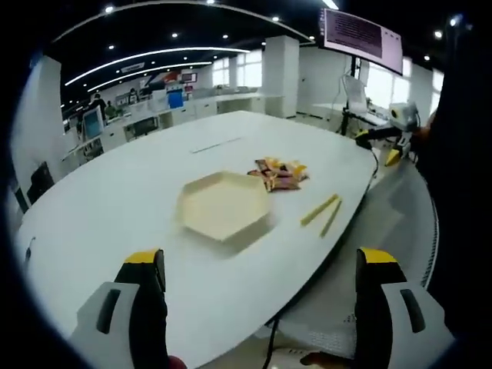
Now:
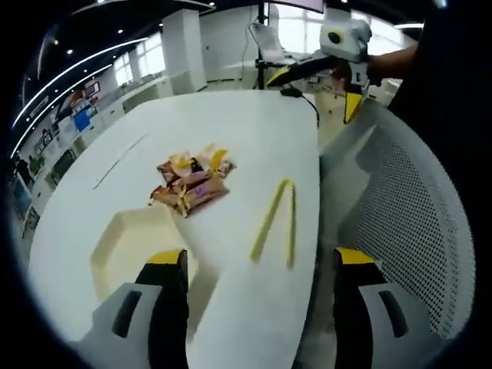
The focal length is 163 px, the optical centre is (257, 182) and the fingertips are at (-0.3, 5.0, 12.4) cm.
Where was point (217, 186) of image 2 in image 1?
[294, 183]
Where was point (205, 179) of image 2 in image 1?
[289, 176]
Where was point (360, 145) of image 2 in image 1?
[392, 190]
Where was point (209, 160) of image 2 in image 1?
[294, 168]
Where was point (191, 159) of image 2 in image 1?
[281, 163]
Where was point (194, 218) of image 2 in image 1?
[274, 194]
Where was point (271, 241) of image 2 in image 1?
[316, 220]
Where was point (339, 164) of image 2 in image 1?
[376, 200]
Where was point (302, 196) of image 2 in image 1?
[344, 207]
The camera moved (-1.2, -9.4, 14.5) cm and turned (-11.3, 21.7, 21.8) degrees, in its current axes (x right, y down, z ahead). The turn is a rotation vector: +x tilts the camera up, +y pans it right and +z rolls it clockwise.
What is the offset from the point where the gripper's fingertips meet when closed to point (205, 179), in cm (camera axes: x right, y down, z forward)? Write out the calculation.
Same point in image 1: (289, 176)
Lens distortion: small
Without the rotation = (289, 176) rotated by (11.3, -21.7, -21.8) degrees = (217, 144)
Disparity in y = 144 - 179 = -35 px
Pixels from centre = 144 - 182 = -38 px
Depth = (focal length × move down - pixels from centre × move ahead) / disparity = (163 × (-9.4) - (-38) × 14.5) / (-35) = (-1532.2 - (-551)) / (-35) = -981.2 / (-35) = 28.0 cm
Right of the camera ≈ -9.2 cm
Down from the camera ≈ -0.6 cm
From the fingertips = (right, down, depth) - fingertips = (-9.2, -0.6, 28.0) - (-0.3, 5.0, 12.4) = (-8.9, -5.6, 15.6) cm
Would closing now pinch that exact spot? no
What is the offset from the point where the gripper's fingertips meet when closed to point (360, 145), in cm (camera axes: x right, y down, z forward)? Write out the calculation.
Same point in image 1: (392, 190)
Lens distortion: too large to triangulate
Depth ≈ 24.0 cm
Right of the camera ≈ 18.3 cm
Down from the camera ≈ -6.5 cm
From the fingertips = (right, down, depth) - fingertips = (18.3, -6.5, 24.0) - (-0.3, 5.0, 12.4) = (18.6, -11.5, 11.6) cm
Would closing now pinch that exact spot? no
